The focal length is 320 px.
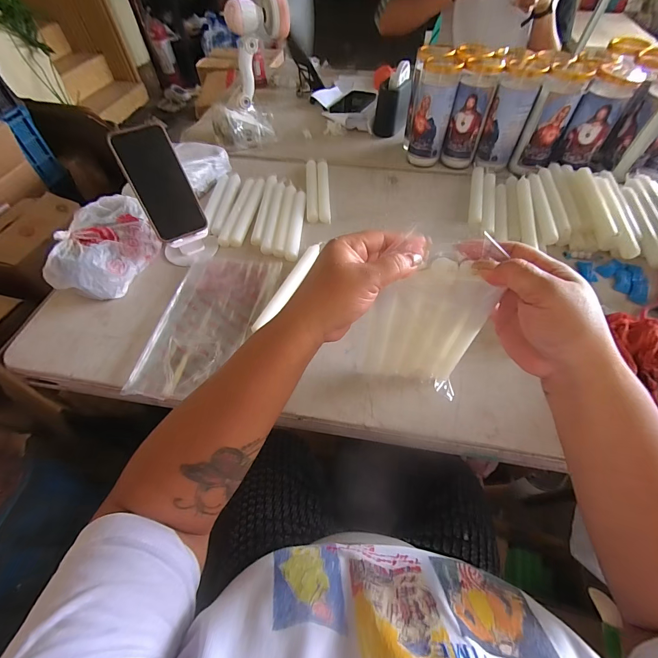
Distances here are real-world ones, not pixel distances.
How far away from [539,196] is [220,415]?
0.673m

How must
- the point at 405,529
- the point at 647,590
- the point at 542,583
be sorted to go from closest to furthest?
the point at 647,590 < the point at 405,529 < the point at 542,583

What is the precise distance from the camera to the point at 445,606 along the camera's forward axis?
0.210m

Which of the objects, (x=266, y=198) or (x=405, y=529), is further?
(x=266, y=198)

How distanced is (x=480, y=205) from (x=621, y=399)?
50.5cm

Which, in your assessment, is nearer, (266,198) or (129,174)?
(129,174)

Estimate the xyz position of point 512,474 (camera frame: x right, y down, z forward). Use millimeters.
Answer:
(471, 373, 831)

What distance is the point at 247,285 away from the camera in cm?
53.9

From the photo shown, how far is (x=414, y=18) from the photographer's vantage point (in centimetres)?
114.3

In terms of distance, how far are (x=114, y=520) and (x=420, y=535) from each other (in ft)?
1.429

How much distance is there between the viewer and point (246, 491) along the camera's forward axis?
541mm

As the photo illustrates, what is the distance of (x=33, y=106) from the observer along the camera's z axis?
1.567 meters

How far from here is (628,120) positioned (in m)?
0.649

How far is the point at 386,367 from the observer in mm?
412

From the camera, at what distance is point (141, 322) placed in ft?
1.639

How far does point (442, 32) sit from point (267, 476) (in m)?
1.566

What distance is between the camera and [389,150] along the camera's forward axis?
0.802 meters

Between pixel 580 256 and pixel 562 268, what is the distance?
420 mm

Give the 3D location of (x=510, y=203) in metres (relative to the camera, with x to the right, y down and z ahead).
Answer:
(0.342, -0.236, 0.616)

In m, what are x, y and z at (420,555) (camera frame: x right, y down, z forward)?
(0.079, 0.195, 0.277)

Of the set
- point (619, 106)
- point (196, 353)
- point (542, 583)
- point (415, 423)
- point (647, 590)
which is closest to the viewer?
point (647, 590)

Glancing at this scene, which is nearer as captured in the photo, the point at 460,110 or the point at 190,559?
the point at 190,559

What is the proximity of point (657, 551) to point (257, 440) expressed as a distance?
286 mm
